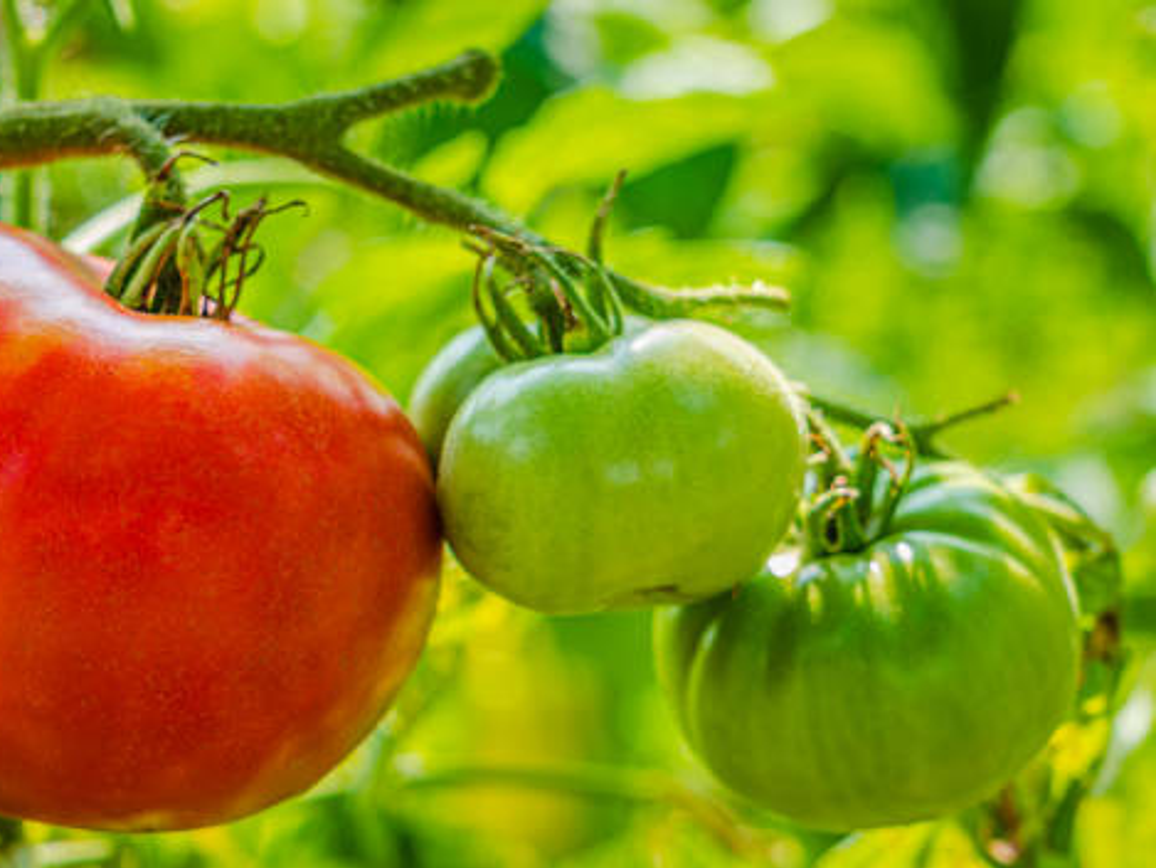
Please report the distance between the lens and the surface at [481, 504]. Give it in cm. 34.1 centimetres
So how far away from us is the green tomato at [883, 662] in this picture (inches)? 14.5 inches
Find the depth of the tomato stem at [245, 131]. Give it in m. 0.364 metres
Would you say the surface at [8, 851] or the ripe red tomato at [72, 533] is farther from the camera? the surface at [8, 851]
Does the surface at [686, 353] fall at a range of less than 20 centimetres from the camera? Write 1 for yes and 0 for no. 0
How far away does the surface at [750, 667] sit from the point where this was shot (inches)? 14.8 inches
